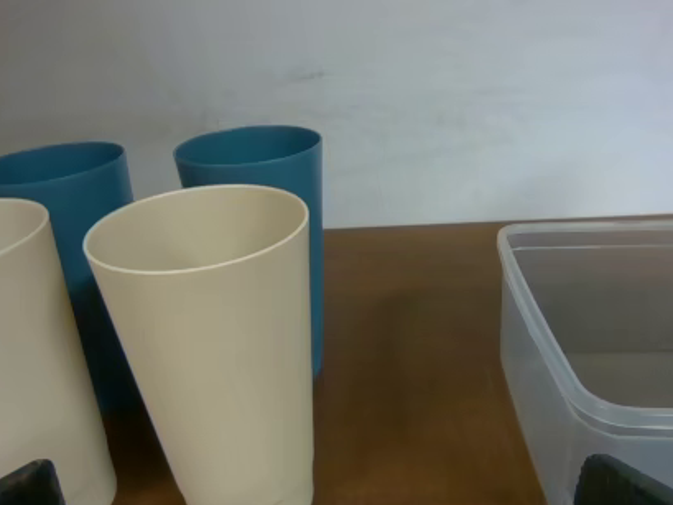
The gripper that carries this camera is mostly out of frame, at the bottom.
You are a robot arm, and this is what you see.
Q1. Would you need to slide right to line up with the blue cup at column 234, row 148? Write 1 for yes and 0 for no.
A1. 0

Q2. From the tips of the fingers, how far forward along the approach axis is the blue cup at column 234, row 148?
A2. 0.282m

